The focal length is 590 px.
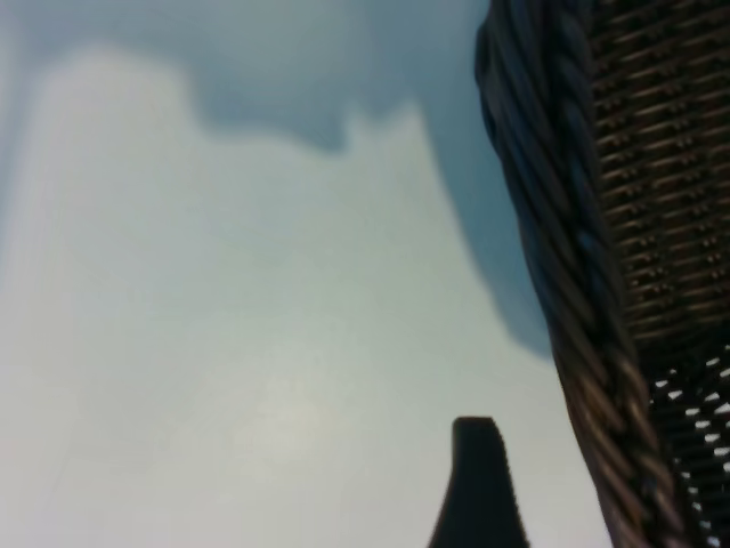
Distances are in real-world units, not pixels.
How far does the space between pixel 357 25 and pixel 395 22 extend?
13 millimetres

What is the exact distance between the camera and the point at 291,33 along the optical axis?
19.2 centimetres

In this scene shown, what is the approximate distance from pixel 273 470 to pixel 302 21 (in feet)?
0.546

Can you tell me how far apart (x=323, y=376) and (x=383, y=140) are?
0.298ft

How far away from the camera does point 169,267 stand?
20.5 cm

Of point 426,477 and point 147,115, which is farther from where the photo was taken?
point 426,477

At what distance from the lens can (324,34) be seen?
193 millimetres

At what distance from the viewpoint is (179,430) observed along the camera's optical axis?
22.2 cm

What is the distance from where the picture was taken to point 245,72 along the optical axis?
19.3 cm

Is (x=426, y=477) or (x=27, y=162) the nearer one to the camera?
(x=27, y=162)

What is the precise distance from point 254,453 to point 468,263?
110mm

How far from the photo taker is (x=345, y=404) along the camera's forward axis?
0.229 meters

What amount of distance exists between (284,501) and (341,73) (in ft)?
0.545

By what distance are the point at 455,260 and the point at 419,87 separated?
64mm

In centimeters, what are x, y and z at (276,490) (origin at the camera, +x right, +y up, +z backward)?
(-3.8, -9.2, -23.5)

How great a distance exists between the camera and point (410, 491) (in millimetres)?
245

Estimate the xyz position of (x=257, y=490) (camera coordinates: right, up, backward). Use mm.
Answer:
(-45, -91, -234)

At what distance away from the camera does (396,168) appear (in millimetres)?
208

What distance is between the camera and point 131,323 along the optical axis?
0.209 metres

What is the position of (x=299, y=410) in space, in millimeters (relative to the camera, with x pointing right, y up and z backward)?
(-28, -58, -227)
